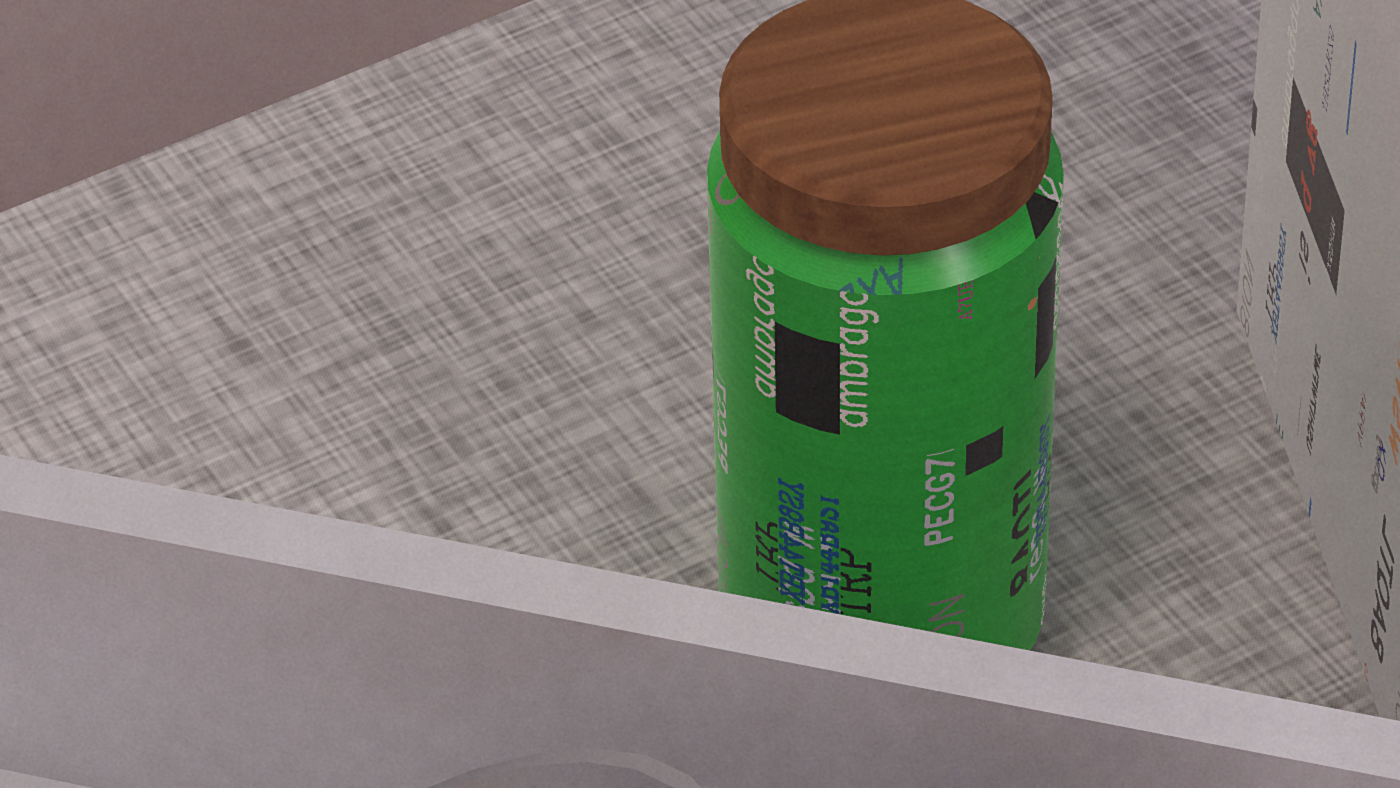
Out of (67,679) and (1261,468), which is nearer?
(67,679)

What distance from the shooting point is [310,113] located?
3.347 ft

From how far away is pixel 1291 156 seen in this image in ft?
2.963

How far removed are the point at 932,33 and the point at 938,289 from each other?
48 mm

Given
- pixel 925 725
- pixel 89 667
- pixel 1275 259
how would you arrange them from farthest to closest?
pixel 1275 259, pixel 89 667, pixel 925 725

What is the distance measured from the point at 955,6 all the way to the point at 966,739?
0.129 metres

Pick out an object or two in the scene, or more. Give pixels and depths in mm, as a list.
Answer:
- jar (886, 316): 813 mm

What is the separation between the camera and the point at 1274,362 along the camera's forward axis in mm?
941

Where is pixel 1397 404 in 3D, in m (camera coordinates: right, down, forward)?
(0.124, 0.002, 0.847)

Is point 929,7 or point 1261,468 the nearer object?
point 929,7

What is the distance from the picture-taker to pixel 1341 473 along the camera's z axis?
0.896 meters

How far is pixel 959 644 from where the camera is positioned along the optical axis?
806 millimetres

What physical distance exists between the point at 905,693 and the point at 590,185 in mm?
229

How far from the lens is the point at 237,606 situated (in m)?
0.834

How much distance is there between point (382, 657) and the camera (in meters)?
0.833

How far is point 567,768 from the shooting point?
784mm

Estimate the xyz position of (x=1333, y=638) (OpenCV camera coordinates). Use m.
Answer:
(0.121, 0.047, 0.906)

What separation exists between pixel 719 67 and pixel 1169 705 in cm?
27.3
